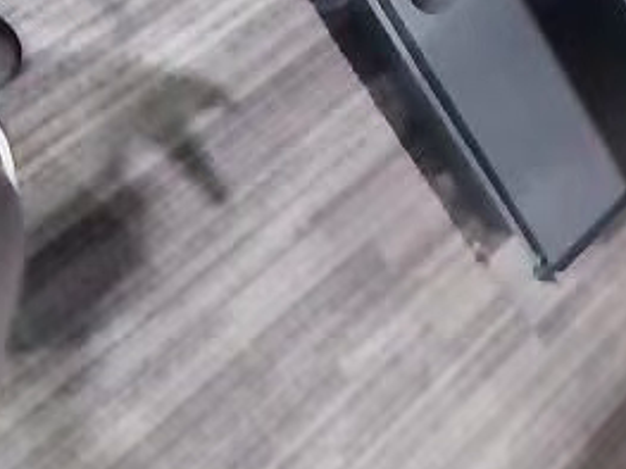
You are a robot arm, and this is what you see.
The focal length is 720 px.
Operator: Give the depth of the spot at column 360, row 282 relative to the camera. Answer in inches. Format: JSON
Robot: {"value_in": 25.7}
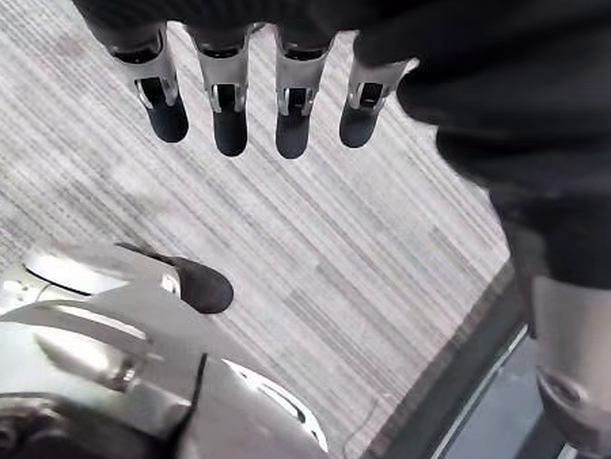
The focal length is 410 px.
Operator: Give the depth of the spot at column 107, row 122 relative to the camera. Answer in inches. Format: JSON
Robot: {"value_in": 21.1}
